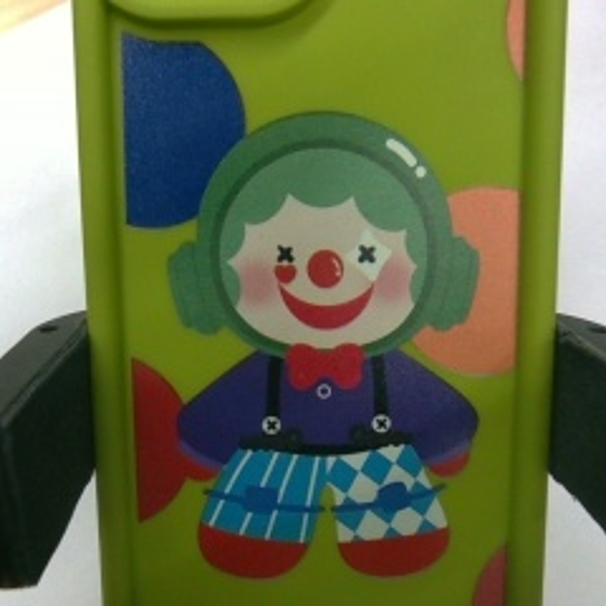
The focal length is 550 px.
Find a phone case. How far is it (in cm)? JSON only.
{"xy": [319, 135], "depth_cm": 7.6}
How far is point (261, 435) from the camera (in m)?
0.08
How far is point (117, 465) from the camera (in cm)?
8.1
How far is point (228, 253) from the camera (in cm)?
7.8
